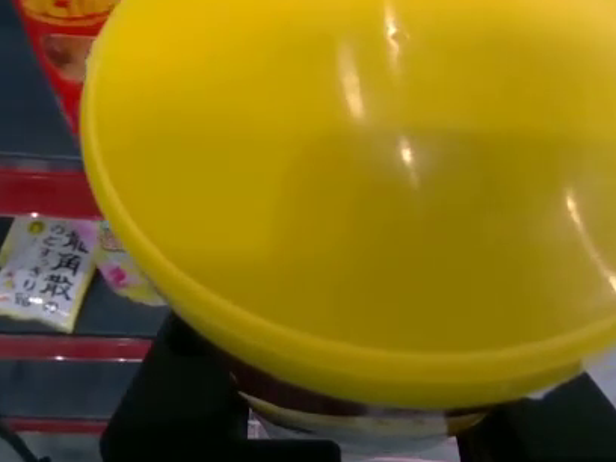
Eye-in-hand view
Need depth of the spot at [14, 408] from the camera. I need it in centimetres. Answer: approx. 103cm
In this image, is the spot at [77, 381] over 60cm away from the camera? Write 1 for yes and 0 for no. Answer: 1
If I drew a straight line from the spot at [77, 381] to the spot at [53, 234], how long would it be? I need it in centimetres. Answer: approx. 46cm
